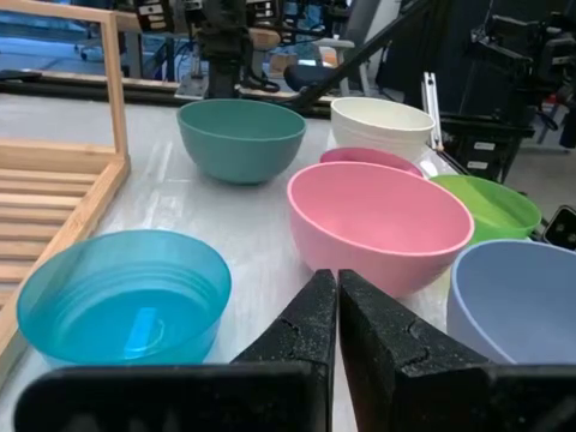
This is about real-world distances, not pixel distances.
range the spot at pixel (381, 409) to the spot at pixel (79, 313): 10.1 inches
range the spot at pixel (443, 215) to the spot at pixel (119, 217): 12.0 inches
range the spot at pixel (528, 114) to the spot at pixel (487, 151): 4.3 inches
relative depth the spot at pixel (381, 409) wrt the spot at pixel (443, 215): -10.6 inches
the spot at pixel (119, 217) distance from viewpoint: 15.0 inches
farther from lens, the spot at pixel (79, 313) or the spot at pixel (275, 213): the spot at pixel (275, 213)
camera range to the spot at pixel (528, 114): 30.6 inches
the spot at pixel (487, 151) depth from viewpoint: 31.2 inches
